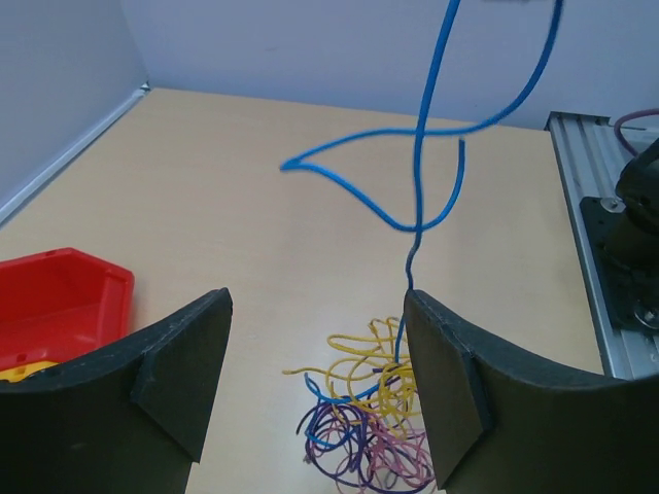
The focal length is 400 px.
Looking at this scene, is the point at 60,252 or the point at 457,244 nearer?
the point at 60,252

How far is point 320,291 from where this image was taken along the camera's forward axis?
438 mm

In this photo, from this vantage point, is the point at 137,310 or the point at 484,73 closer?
the point at 137,310

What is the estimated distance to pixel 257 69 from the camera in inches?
28.02

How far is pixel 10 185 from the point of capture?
21.28 inches

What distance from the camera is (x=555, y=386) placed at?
0.195ft

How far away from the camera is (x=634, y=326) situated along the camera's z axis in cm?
39.9

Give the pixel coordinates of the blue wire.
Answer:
(418, 165)

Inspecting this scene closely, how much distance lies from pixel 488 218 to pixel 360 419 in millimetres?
307

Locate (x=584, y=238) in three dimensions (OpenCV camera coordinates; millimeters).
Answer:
(305, -18, 483)

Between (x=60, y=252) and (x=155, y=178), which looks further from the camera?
(x=155, y=178)

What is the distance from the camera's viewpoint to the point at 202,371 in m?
0.120

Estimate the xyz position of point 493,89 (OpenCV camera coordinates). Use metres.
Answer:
(0.261, -0.265, 0.647)

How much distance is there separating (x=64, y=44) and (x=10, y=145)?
17.4 centimetres

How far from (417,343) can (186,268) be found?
37.9 cm

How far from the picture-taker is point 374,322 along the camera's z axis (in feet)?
1.352

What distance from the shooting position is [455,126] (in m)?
0.669

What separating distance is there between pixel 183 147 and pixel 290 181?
0.630 ft
